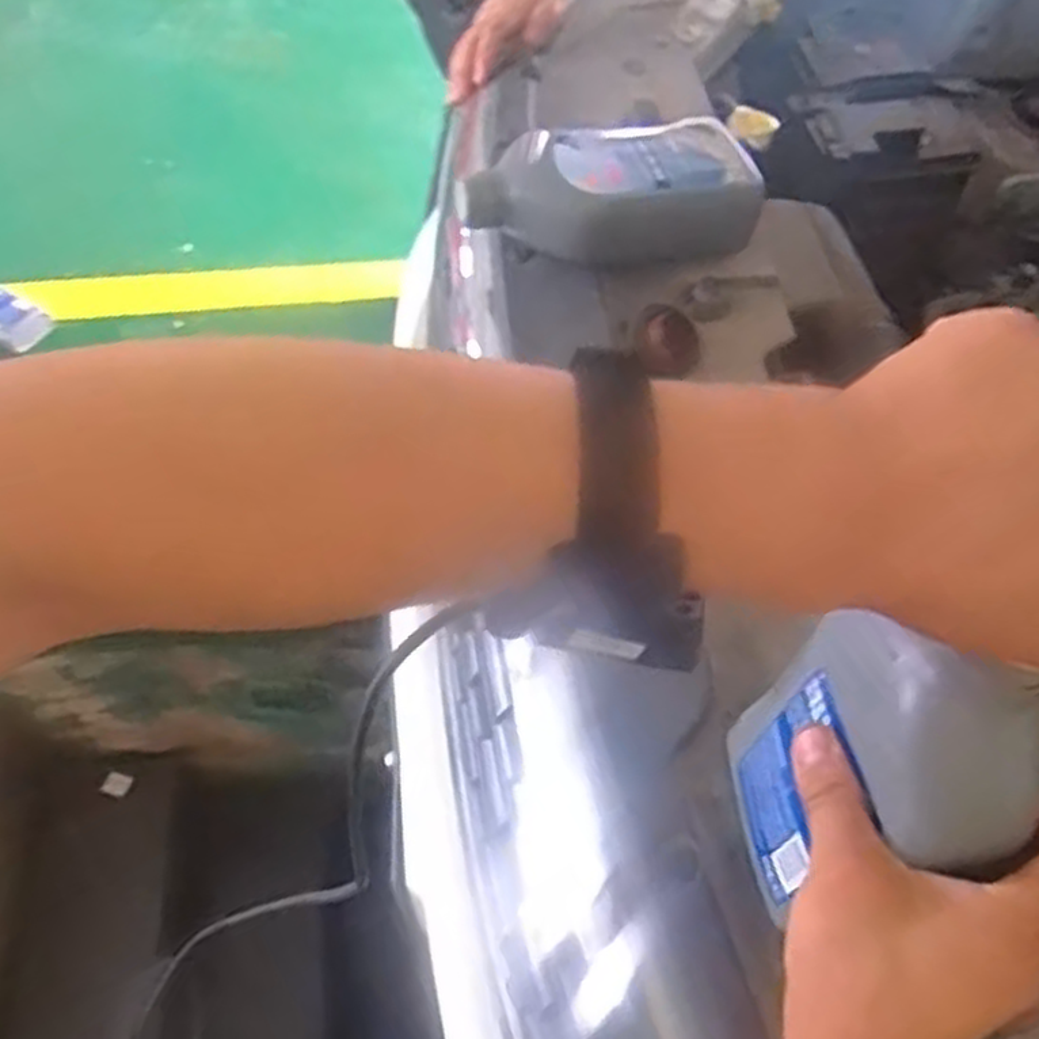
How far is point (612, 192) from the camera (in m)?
0.68
